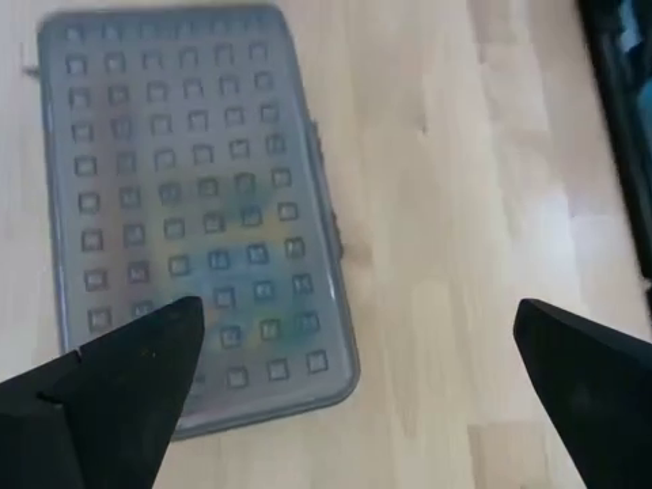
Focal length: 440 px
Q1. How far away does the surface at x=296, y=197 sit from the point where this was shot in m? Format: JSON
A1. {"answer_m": 0.206}

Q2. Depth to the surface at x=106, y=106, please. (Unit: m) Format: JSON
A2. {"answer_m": 0.201}

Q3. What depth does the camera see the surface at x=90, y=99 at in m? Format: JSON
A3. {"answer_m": 0.200}

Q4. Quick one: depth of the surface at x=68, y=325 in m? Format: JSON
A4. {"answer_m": 0.176}

